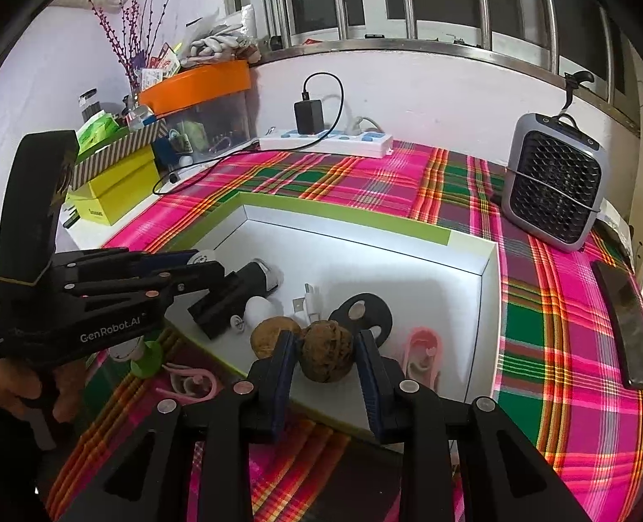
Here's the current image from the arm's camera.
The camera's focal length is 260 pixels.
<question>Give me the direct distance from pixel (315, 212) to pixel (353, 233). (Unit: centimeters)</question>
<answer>3.8 centimeters</answer>
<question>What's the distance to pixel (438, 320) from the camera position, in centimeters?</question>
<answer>15.8 centimeters</answer>
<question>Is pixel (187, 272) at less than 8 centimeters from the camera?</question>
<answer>No</answer>
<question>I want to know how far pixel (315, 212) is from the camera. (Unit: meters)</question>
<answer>0.223 meters</answer>
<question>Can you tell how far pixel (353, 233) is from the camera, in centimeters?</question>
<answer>21.8 centimeters</answer>
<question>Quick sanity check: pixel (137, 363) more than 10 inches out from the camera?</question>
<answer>No</answer>
